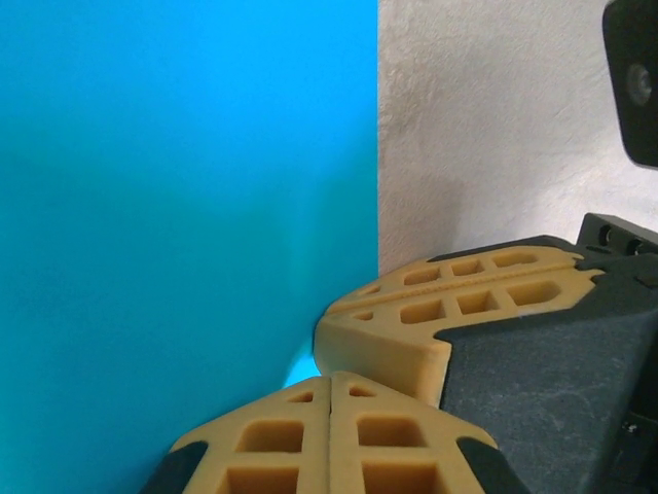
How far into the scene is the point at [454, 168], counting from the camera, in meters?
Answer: 0.122 m.
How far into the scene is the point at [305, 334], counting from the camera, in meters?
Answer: 0.103 m.
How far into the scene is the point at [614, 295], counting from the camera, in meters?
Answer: 0.076 m.
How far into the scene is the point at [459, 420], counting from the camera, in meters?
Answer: 0.068 m.
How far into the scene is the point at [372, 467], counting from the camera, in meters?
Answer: 0.058 m.
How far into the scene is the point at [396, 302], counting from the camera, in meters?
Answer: 0.099 m.
